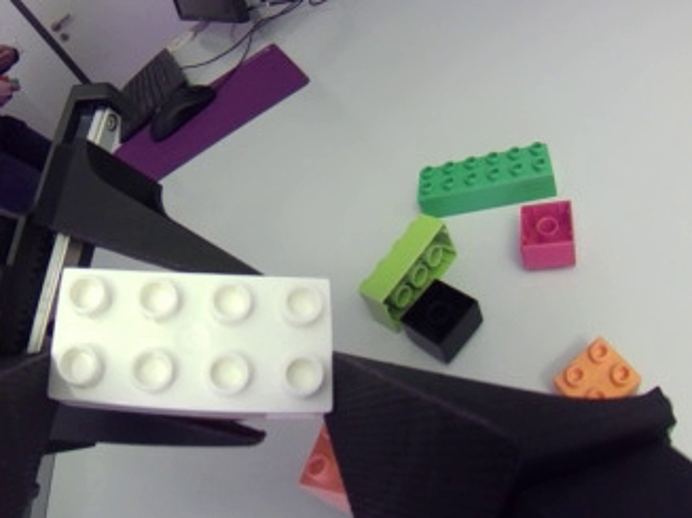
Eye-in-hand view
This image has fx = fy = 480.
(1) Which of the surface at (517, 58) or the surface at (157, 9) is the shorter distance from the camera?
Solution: The surface at (517, 58)
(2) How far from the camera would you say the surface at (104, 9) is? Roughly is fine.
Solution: ~205cm
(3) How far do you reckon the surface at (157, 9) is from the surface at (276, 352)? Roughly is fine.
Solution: ~261cm
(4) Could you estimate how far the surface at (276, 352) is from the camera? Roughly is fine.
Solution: ~11cm
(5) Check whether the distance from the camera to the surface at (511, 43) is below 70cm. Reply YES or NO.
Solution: YES
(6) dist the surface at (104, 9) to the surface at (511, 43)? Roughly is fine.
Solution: ~240cm
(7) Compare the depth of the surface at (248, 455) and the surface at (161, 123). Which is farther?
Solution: The surface at (161, 123)
